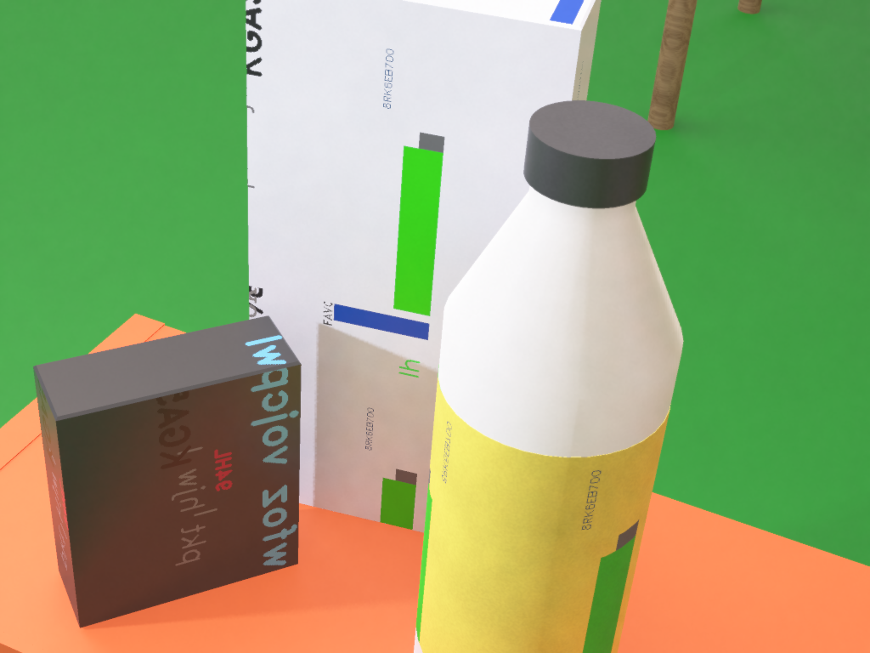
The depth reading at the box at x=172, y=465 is 41cm.
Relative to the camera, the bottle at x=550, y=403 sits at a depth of 33cm.
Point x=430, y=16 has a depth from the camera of 37cm.
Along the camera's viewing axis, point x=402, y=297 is 42cm out.
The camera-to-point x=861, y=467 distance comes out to 101cm.
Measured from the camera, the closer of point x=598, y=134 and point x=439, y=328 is point x=598, y=134.
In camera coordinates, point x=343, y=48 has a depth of 38cm.
